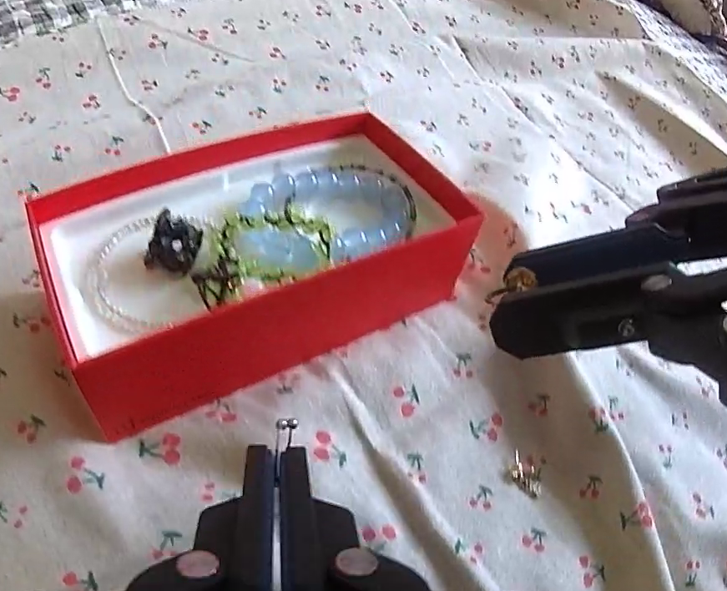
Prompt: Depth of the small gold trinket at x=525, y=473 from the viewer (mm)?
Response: 209

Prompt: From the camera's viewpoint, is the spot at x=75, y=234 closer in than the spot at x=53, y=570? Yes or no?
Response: No.

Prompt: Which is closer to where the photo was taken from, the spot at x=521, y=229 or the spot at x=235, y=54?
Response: spot at x=521, y=229

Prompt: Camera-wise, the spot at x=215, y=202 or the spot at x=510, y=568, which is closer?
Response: spot at x=510, y=568

